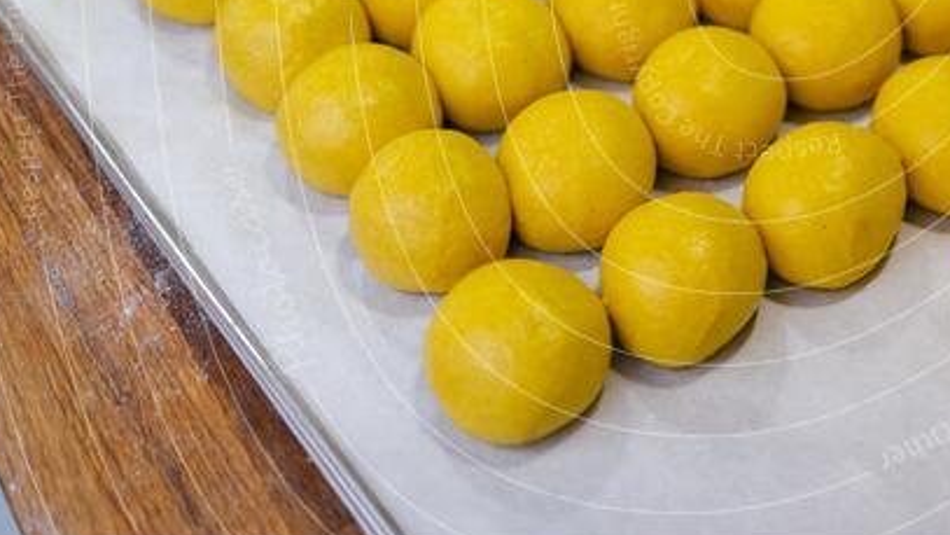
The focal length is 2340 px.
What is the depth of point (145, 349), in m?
0.790
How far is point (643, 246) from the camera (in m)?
0.794
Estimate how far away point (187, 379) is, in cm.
78.2
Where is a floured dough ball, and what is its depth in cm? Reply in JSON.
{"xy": [517, 351], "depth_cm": 75.4}
